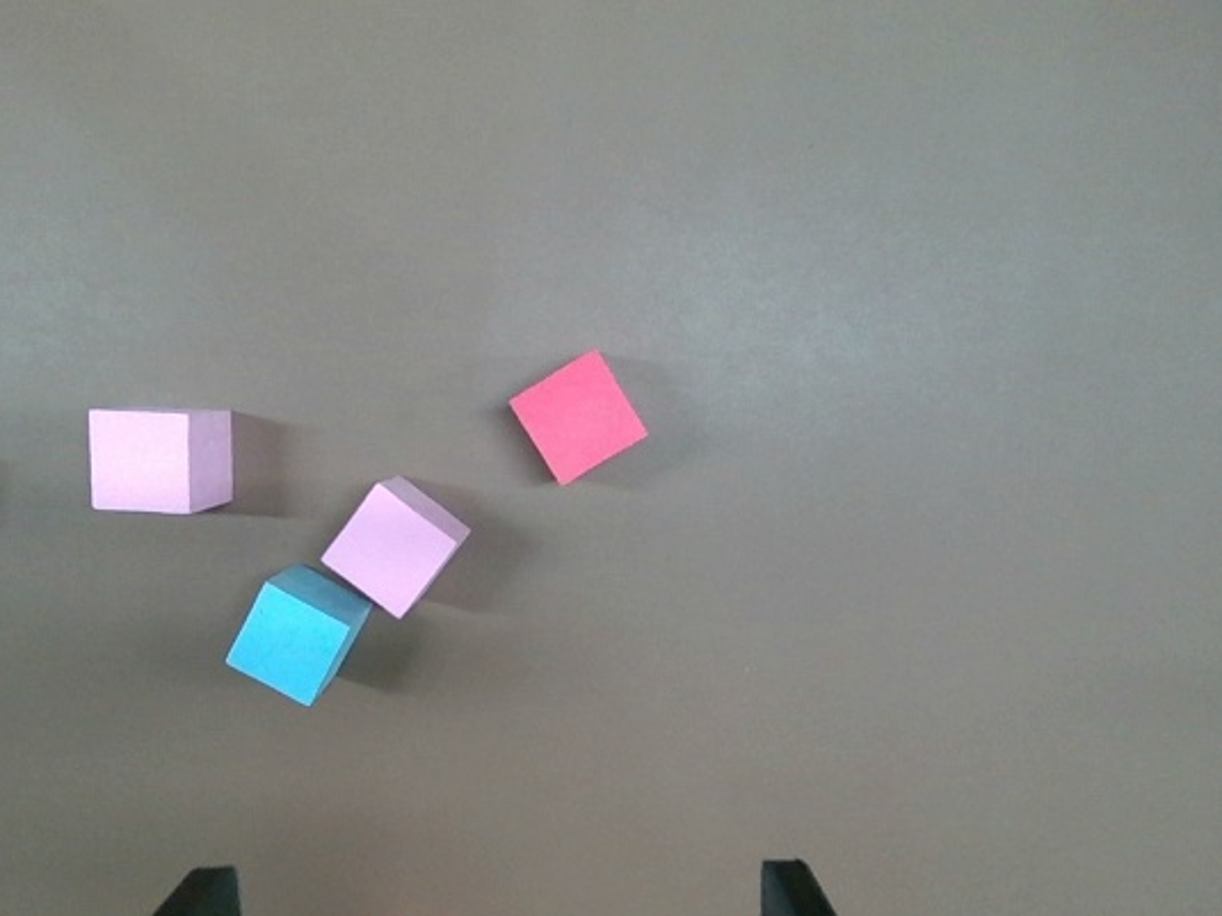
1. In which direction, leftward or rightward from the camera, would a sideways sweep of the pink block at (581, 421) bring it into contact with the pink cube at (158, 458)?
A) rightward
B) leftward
B
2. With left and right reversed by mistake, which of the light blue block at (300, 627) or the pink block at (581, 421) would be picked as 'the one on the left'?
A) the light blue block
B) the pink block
B
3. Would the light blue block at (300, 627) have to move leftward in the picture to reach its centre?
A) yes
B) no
B
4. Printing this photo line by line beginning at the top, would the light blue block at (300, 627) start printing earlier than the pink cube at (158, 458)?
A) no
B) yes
A
